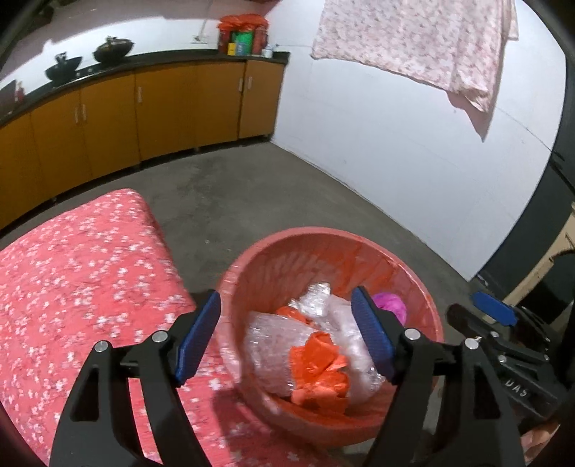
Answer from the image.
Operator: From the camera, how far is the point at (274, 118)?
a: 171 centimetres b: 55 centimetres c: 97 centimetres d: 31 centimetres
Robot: a
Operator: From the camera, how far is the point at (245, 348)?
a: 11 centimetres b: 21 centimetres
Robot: b
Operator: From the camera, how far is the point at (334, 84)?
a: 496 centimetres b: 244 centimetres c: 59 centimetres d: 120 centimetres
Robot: d
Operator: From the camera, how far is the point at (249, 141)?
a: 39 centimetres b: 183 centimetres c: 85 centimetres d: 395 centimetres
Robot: b
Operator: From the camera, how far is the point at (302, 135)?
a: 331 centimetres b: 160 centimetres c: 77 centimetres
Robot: b
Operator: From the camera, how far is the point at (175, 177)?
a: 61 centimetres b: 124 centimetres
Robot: b
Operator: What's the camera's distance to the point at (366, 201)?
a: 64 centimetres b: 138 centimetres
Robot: b
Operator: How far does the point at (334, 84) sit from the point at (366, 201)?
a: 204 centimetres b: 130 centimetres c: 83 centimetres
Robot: c
